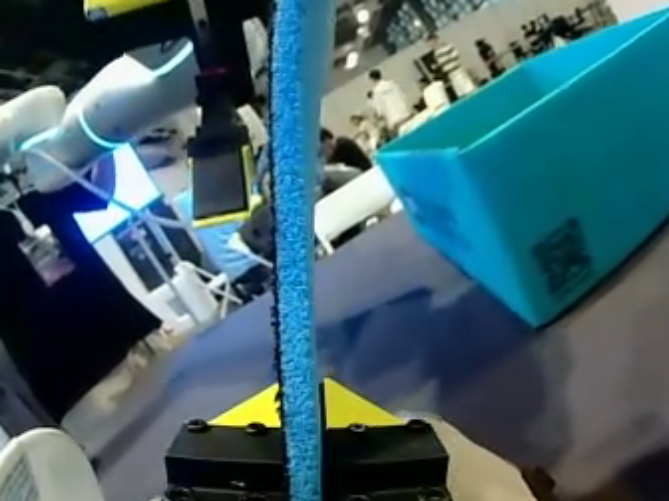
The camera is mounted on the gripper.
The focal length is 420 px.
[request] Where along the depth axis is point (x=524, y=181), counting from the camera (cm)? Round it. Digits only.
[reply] 25
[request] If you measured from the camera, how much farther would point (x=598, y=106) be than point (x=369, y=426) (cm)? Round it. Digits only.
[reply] 15
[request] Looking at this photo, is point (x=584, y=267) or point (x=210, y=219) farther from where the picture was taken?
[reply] point (x=584, y=267)
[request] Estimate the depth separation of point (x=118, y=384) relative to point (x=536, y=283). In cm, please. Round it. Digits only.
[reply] 53
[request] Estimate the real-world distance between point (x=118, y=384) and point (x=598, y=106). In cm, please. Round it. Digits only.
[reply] 95
